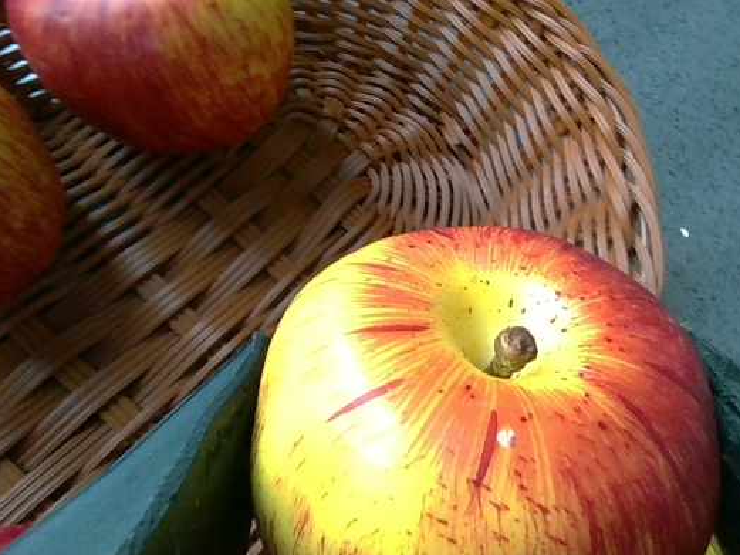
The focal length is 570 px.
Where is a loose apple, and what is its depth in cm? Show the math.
Position in the image: (151, 20)
Edges: (13, 36), (291, 13)
Size in pixels = sqrt((291 - 13)^2 + (36 - 13)^2) = 279 px
True size ≈ 6.9 cm
Distance = focal length * true size / size in pixels = 570 * 6.9 / 279 = 14.1 cm
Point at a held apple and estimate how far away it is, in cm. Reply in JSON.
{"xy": [490, 412], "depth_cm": 6.6}
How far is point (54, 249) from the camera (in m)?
0.153
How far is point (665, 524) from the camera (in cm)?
6.4
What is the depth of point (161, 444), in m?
0.069
